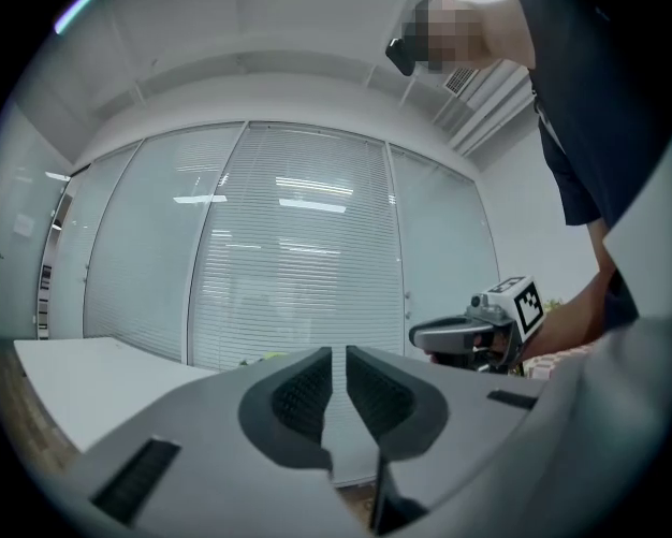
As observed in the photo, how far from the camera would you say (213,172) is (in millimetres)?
655

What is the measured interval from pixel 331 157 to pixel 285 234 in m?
0.531

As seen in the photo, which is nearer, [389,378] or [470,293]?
[389,378]

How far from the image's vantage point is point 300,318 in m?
0.602

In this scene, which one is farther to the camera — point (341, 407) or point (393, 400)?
point (341, 407)

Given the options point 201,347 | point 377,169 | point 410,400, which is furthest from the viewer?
point 377,169

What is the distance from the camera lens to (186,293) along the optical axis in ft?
1.781

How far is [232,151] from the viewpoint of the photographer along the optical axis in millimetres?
693

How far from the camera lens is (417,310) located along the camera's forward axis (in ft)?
2.204

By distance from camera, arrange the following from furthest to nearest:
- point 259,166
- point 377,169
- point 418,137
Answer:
point 418,137, point 377,169, point 259,166

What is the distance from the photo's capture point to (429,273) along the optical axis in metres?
0.727

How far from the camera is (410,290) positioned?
0.689 metres

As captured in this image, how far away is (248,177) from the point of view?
2.267ft

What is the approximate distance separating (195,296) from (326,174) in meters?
0.842

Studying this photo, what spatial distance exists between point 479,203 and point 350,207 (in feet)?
3.581

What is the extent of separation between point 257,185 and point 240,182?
9.3cm

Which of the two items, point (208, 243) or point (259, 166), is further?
point (259, 166)

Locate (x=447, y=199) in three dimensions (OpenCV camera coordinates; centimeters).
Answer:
(72.4, -45.7, 88.2)

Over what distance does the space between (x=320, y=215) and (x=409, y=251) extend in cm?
45.5

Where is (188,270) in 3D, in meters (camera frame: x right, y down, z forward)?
(-0.651, 0.004, 0.563)

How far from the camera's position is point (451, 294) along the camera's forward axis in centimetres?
72.4

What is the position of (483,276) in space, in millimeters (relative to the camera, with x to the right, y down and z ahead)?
(923, 46, 799)

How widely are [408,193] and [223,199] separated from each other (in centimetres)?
97.1
